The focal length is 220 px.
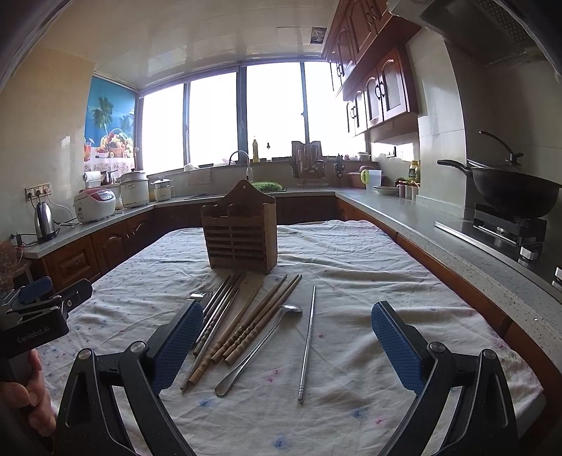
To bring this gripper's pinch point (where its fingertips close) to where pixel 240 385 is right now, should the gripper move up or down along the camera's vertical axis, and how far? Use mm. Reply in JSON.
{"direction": "down", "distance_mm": 110}

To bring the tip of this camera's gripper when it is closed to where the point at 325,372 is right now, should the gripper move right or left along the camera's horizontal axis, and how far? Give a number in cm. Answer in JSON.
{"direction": "right", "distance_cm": 4.0}

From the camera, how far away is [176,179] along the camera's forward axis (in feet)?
6.497

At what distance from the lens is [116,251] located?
3.492 ft

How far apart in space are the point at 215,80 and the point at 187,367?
262.1 centimetres

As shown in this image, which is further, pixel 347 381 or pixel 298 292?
pixel 298 292

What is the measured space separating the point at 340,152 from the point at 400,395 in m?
2.212

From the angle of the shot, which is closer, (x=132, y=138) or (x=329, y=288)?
(x=329, y=288)

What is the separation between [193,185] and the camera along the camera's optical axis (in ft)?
6.497

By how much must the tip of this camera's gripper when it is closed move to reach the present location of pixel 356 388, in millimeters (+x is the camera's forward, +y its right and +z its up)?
(36, 68, -107)

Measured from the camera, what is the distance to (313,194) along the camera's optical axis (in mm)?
1470

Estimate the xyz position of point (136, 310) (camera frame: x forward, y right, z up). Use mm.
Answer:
(291, -254, -120)

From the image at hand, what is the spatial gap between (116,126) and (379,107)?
8.120ft

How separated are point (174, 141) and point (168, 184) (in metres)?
0.720

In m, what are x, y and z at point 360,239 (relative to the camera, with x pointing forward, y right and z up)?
(0.597, 0.216, 0.004)

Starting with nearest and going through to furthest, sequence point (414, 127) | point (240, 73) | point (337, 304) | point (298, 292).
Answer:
point (337, 304), point (298, 292), point (414, 127), point (240, 73)

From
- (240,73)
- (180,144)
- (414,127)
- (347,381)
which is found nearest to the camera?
(347,381)

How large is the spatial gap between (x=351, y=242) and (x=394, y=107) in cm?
90.3

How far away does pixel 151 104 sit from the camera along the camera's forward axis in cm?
186.6

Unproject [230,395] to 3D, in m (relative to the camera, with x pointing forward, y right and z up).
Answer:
(0.166, -0.053, -0.151)

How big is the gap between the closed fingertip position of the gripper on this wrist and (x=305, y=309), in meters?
0.193

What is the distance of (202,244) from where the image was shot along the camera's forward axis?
625mm

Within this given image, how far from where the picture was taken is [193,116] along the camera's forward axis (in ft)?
6.435

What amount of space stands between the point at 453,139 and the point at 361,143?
157.6cm

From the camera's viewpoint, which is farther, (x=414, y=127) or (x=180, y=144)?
(x=180, y=144)

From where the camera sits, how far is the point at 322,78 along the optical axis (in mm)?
1810

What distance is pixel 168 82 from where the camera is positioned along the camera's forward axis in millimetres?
1765
